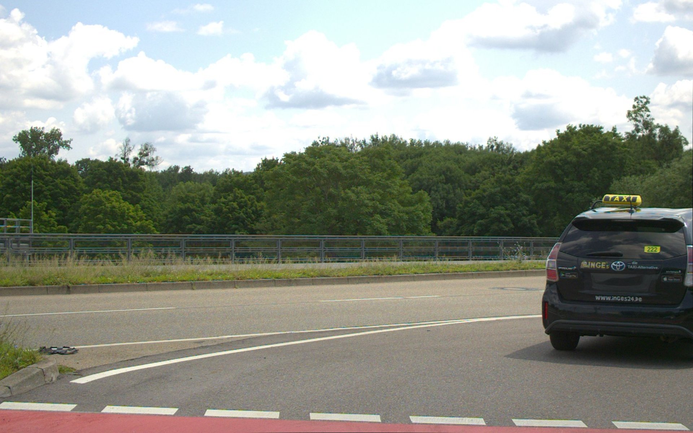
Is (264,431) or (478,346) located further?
(478,346)

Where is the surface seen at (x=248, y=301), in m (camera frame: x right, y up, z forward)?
(-1.51, -1.40, 19.38)

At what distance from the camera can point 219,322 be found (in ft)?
51.3

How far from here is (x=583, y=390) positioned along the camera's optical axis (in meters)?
10.5

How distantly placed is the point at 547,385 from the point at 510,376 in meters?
0.66

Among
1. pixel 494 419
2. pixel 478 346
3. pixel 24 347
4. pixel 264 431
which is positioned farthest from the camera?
pixel 478 346

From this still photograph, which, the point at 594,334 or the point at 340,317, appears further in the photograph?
the point at 340,317

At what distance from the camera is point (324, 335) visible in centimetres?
1409

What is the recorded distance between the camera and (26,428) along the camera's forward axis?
799 centimetres

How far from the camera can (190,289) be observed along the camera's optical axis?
21983 mm

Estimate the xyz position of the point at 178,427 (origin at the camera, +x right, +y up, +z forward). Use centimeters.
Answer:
(-110, -142, 824)

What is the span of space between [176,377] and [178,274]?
12274 mm

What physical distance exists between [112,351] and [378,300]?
29.0 ft

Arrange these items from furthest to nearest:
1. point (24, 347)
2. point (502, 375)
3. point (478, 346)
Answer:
point (478, 346) > point (502, 375) > point (24, 347)

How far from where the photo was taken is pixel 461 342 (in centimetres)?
1394

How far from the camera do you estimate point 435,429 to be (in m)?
8.63

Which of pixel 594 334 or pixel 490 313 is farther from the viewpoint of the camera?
pixel 490 313

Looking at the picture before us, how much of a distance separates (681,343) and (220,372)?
4394 mm

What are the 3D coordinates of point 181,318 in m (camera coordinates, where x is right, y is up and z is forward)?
(-2.11, -1.37, 16.01)

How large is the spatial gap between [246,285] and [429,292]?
3.40 m

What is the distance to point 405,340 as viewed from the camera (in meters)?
13.9

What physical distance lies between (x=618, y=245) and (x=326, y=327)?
4424mm

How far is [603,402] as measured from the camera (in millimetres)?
9949
